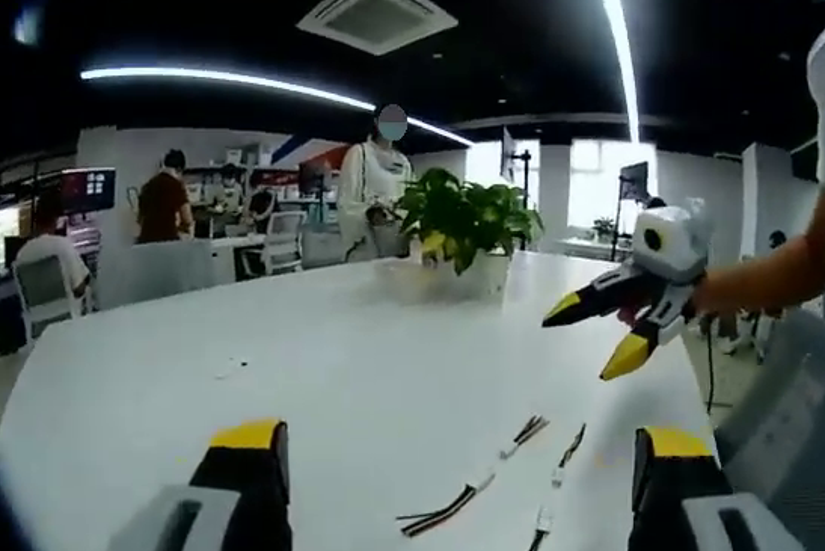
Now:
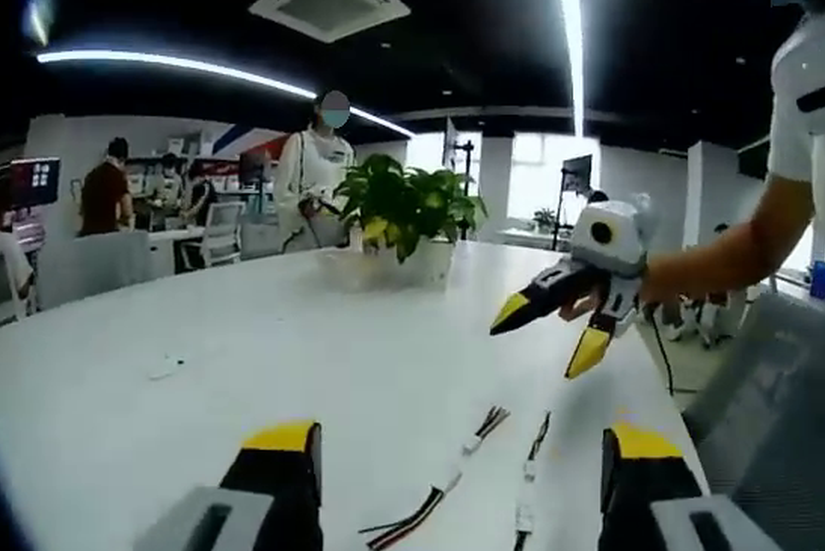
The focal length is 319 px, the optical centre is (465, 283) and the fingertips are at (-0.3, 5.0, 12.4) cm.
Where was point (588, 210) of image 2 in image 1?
[642, 217]
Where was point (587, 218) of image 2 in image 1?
[641, 225]
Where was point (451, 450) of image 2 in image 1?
[489, 453]
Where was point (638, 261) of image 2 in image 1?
[691, 269]
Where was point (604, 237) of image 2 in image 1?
[655, 244]
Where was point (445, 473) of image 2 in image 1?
[480, 473]
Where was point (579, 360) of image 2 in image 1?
[616, 362]
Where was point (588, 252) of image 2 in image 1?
[644, 259]
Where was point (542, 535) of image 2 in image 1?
[562, 537]
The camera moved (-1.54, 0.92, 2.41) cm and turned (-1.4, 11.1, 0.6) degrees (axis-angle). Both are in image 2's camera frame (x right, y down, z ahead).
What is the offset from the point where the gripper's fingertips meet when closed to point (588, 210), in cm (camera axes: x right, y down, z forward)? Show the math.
In image 1: (642, 217)
Lens distortion: too large to triangulate
Depth by eye: about 29.2 cm
Right of the camera: about 12.2 cm
Down from the camera: about -7.2 cm
Offset = (right, down, depth) - fingertips = (12.2, -7.2, 29.2) - (-0.3, 5.0, 12.4) = (12.5, -12.2, 16.8) cm
Would closing now pinch that exact spot? no
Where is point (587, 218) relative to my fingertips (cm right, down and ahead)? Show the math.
In image 1: (641, 225)
Lens distortion: too large to triangulate
Depth by eye: about 29.5 cm
Right of the camera: about 12.1 cm
Down from the camera: about -6.5 cm
Offset = (right, down, depth) - fingertips = (12.1, -6.5, 29.5) - (-0.3, 5.0, 12.4) = (12.4, -11.5, 17.1) cm
Would closing now pinch that exact spot? no
